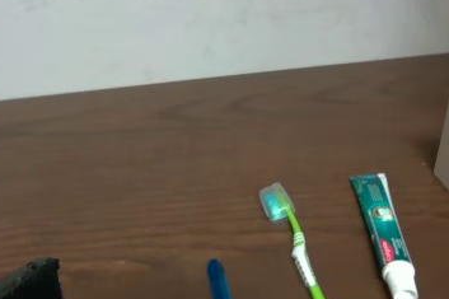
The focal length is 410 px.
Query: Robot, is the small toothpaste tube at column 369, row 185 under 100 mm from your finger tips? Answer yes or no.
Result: no
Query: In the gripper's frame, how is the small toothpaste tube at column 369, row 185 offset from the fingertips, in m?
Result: right: 0.106 m; down: 0.133 m; forward: 0.238 m
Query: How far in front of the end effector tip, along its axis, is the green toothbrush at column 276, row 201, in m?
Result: approximately 0.228 m
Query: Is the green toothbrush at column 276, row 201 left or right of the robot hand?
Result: right
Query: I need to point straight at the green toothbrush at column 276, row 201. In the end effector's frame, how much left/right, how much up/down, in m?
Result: right: 0.023 m; down: 0.143 m
